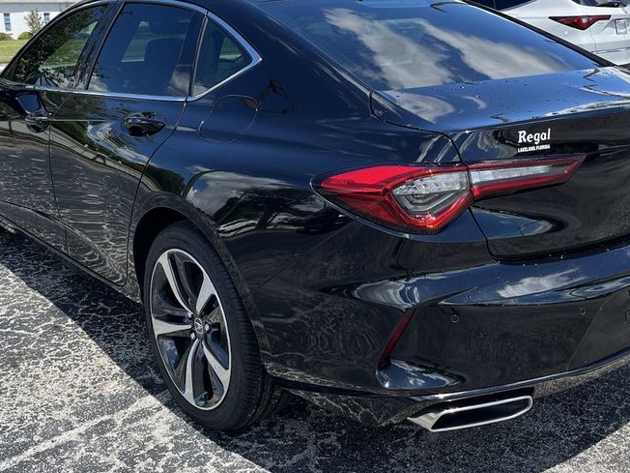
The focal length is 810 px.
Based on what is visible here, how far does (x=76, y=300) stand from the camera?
4346 millimetres

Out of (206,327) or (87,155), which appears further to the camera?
(87,155)

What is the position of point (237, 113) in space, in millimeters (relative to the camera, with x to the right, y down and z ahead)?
(-266, -421, 2777)

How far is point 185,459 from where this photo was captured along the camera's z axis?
9.31 ft

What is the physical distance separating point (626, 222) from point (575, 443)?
2.78ft

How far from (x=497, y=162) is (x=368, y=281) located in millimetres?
482

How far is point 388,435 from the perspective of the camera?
2962 millimetres

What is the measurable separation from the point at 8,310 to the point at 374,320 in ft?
8.68

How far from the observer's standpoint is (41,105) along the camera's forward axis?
155 inches

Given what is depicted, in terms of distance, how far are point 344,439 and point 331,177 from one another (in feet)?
3.59

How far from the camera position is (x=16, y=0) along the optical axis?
68.5 m

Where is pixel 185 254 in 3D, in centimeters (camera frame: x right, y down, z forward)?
(-46, 6, 288)

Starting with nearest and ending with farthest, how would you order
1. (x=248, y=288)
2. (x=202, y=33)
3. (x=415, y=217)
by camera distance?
1. (x=415, y=217)
2. (x=248, y=288)
3. (x=202, y=33)

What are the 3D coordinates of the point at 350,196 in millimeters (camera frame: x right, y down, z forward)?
(99, -111, 2266)

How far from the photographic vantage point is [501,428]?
9.85 ft

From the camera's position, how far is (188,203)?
9.11 feet

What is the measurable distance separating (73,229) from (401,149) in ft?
6.73

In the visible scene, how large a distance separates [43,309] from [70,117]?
112 centimetres

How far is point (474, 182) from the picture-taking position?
2.20 meters

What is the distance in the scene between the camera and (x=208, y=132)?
282 centimetres

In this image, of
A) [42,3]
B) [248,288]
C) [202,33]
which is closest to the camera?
[248,288]

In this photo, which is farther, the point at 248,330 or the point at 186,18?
the point at 186,18

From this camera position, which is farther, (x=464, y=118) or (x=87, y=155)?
(x=87, y=155)
